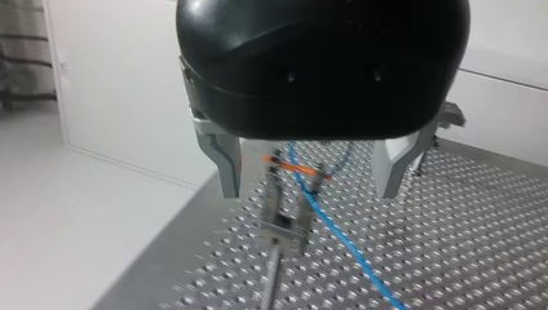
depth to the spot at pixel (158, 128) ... 58 in.
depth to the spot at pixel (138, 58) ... 53 in.
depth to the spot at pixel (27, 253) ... 48 in.
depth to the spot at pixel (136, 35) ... 52 in.
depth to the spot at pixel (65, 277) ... 46 in.
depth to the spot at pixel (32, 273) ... 46 in.
